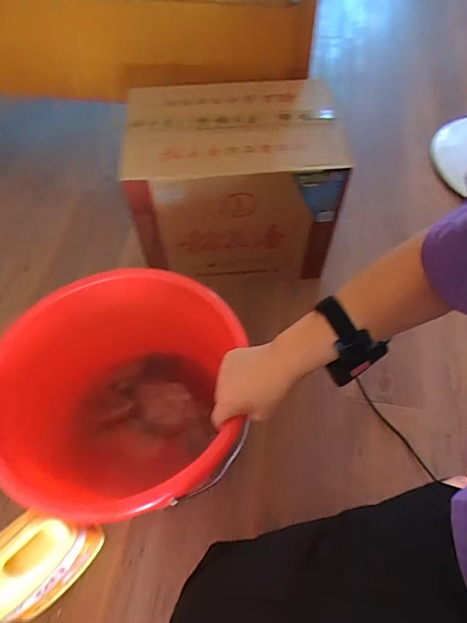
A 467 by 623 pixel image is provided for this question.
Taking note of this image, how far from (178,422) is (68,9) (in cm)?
100.5

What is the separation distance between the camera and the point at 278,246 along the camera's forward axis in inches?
32.82

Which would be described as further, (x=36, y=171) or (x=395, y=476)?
(x=36, y=171)

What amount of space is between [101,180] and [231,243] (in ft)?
1.34

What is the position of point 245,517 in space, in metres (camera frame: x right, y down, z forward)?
(0.019, 0.335, 0.668)

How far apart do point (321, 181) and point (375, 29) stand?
1.19 m

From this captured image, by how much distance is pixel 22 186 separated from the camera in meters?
1.09

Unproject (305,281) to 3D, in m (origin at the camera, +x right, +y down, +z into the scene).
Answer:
(0.156, -0.066, 0.891)

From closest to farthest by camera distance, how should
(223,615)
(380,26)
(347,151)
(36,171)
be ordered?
(223,615), (347,151), (36,171), (380,26)

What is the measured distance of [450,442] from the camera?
0.74 meters

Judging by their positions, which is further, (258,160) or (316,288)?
(316,288)

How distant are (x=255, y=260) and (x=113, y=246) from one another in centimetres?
30.4

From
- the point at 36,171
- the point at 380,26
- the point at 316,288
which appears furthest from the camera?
the point at 380,26

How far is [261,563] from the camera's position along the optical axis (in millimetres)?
452

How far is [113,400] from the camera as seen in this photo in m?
0.68

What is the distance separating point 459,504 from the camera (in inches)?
15.09

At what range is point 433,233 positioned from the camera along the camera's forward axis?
0.35 meters

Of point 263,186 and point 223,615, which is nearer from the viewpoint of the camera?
point 223,615

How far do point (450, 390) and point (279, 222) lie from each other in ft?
1.48

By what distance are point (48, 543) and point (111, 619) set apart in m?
0.20

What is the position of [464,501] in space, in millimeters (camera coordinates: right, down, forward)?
(213, 174, 378)

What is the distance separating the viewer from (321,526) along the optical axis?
0.46 meters

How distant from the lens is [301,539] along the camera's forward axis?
45.9cm
